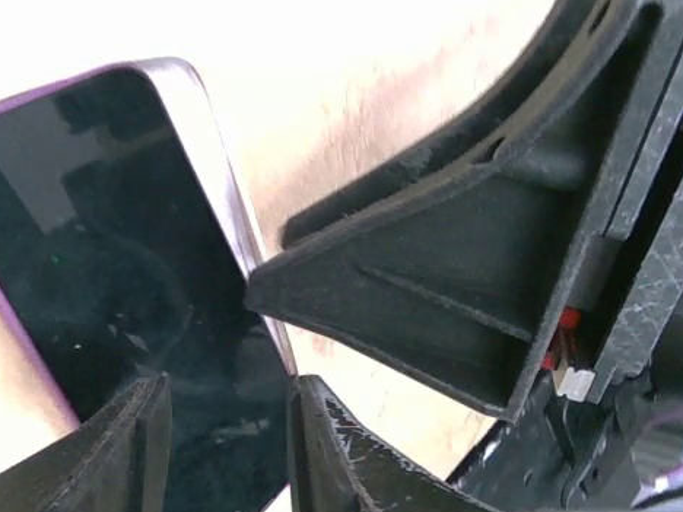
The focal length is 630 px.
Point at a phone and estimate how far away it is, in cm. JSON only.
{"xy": [83, 188], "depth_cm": 16.9}
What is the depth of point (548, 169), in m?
0.135
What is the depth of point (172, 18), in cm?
19.6
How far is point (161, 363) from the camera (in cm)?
18.7
